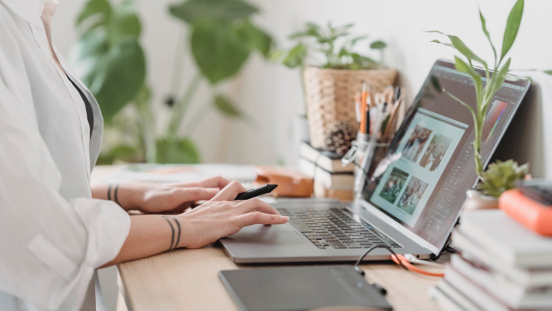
Of the two, pixel (515, 239) and the laptop keyboard, the one nearest the camera is pixel (515, 239).
Along the camera's viewing axis, the woven basket planter is 127 centimeters out.
From the look of it, the silver laptop is 110 centimeters from the camera.
The camera sees pixel (339, 93) at a depth of 126 centimeters.
The estimated depth of pixel (143, 248) from the camera is 92 centimeters.
The camera is separated from pixel (529, 204) by 78 centimeters.
